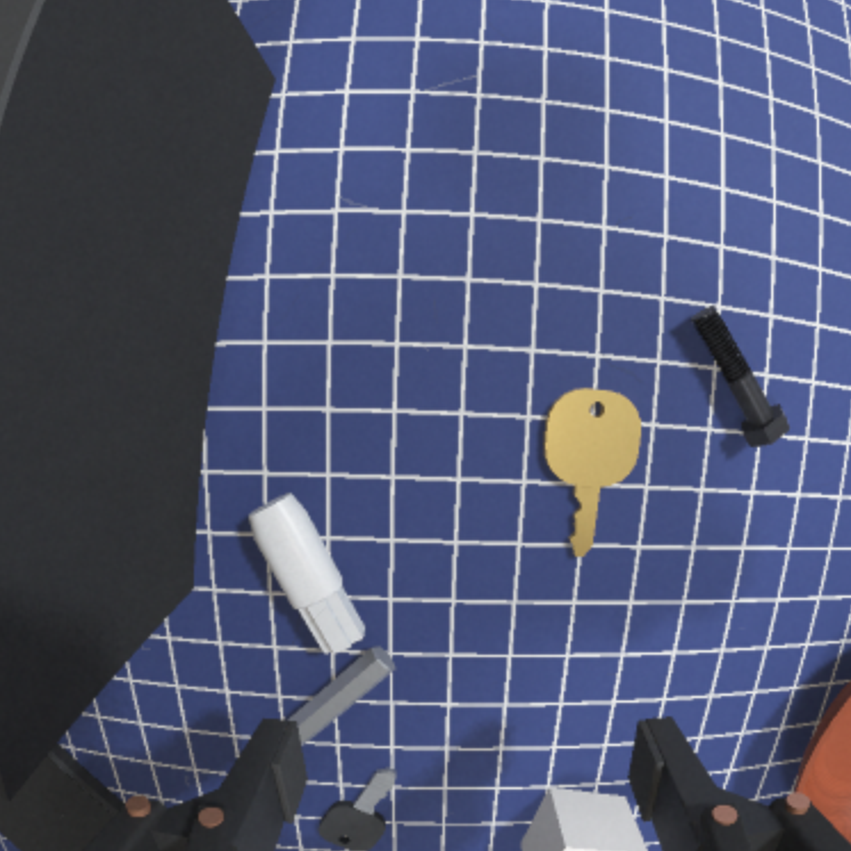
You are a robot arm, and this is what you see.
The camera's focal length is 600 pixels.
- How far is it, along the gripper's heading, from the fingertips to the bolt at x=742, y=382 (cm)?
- approx. 4 cm
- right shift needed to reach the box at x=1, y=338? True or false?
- false
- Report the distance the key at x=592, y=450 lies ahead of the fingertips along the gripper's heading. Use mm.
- approx. 44 mm
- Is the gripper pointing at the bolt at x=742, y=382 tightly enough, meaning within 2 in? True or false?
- false
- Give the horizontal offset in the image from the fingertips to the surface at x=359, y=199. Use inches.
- left 1 in
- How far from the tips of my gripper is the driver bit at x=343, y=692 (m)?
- approx. 0.05 m
